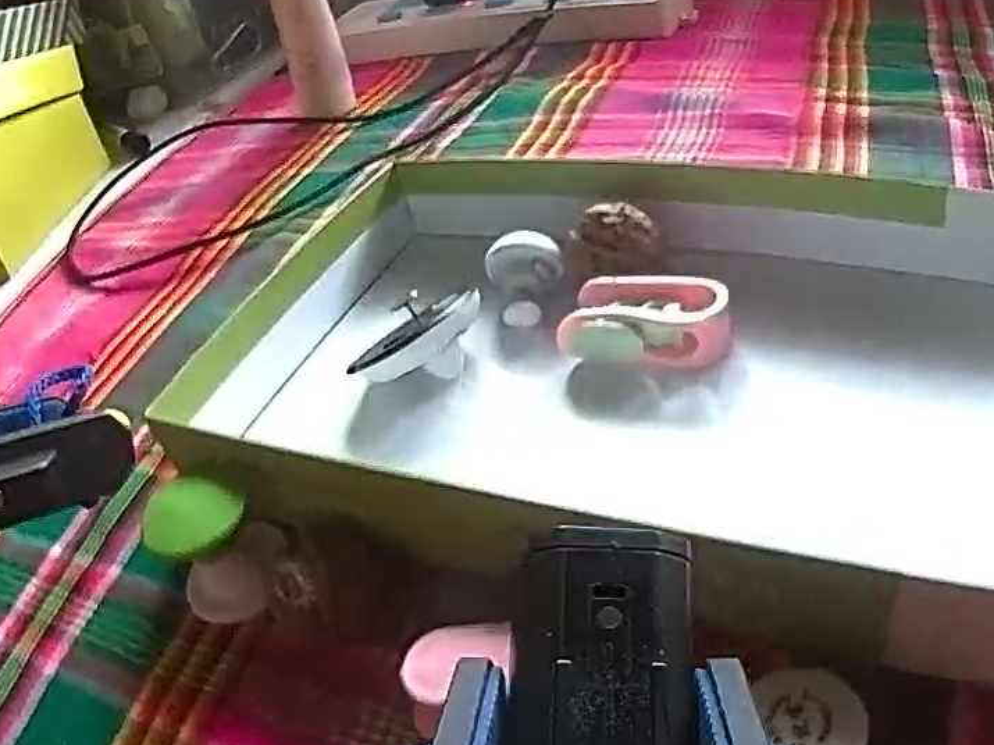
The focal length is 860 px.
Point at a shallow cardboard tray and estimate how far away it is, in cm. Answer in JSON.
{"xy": [876, 481], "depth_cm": 20.7}
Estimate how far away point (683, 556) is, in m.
0.123
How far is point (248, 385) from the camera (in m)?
0.260
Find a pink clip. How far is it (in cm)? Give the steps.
Position in the image: (667, 324)
Edge pixels: (565, 317), (730, 326)
Span in the image = sqrt((730 - 565)^2 + (326 - 317)^2) = 165 px
Actual span: about 4.8 cm
Depth = focal length * actual span / span in the image = 860 * 4.8 / 165 = 25.0 cm
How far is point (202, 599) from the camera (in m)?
0.213
